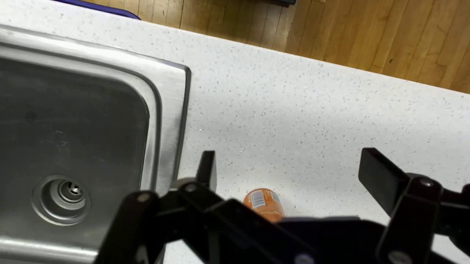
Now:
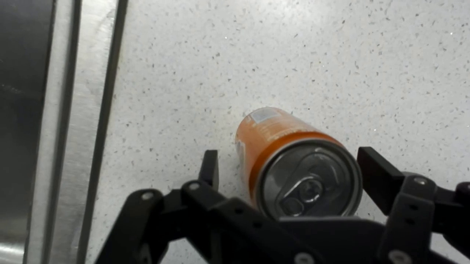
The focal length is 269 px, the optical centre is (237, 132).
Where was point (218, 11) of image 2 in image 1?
[231, 142]
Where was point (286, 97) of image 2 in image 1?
[271, 181]
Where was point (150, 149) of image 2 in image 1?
hidden
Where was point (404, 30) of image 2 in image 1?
[337, 144]
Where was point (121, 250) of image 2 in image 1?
on the gripper
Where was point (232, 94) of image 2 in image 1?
[240, 181]
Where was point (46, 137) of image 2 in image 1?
hidden
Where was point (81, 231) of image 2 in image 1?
hidden
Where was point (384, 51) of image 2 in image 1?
[325, 155]
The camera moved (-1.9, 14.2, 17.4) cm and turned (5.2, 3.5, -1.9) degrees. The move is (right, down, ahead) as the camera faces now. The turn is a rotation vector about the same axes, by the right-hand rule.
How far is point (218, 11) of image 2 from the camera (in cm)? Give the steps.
In image 1: (231, 142)
Lens distortion: small
With the camera's turn undone = (231, 142) rotated by (-5.2, -3.5, 1.9) degrees = (214, 166)
Parallax in y = 166 - 11 = 155 px
Pixels from centre = 166 - 132 = 34 px
Depth = (focal length × move down - pixels from centre × move ahead) / parallax = (269 × 14.2 - 34 × 17.4) / 155 = (3819.8 - 591.6) / 155 = 3228.2 / 155 = 20.8 cm
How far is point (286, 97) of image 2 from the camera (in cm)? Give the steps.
In image 1: (271, 181)
Lens distortion: small
With the camera's turn undone = (271, 181) rotated by (-5.2, -3.5, 1.9) degrees = (253, 207)
Parallax in y = 207 - 97 = 110 px
Pixels from centre = 207 - 132 = 75 px
Depth = (focal length × move down - pixels from centre × move ahead) / parallax = (269 × 14.2 - 75 × 17.4) / 110 = (3819.8 - 1305) / 110 = 2514.8 / 110 = 22.9 cm
